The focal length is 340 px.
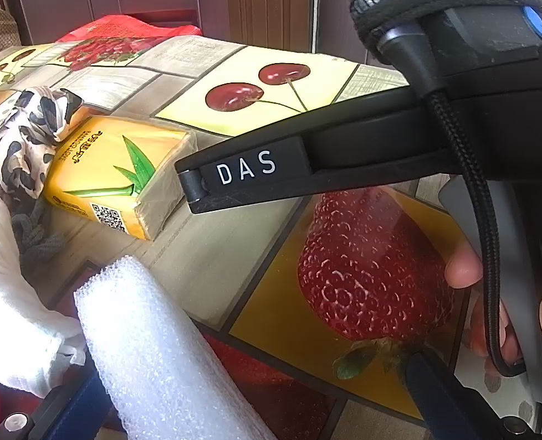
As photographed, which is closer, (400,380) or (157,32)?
(400,380)

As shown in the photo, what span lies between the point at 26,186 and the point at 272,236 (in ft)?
0.384

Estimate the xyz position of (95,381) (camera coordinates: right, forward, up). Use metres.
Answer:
(-0.049, 0.078, -0.043)

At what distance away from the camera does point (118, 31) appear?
0.587m

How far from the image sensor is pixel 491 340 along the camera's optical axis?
0.073 meters

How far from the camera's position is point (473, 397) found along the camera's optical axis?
6.9 centimetres

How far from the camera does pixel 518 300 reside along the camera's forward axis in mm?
81

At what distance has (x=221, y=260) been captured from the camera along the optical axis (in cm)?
13.7

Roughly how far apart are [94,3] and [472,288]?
886 millimetres

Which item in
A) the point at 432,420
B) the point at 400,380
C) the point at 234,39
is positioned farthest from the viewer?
the point at 234,39

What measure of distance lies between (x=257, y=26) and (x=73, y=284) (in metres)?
0.393

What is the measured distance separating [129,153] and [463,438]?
16.0cm

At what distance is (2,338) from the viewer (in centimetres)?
6.9

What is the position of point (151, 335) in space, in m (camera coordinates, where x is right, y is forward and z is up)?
(-0.030, 0.077, -0.028)

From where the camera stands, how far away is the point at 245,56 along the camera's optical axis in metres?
0.266

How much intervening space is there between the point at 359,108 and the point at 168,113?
174 mm

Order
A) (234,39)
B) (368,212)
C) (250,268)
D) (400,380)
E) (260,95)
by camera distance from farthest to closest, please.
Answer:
(234,39) > (260,95) > (368,212) > (250,268) > (400,380)

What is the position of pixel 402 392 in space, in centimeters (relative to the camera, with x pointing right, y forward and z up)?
(4.6, 10.1, -5.9)

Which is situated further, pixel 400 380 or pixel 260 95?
pixel 260 95

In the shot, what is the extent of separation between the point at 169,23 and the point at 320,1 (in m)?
0.377

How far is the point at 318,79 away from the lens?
9.22 inches

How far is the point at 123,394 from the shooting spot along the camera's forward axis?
0.223ft

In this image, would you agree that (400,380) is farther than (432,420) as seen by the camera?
Yes
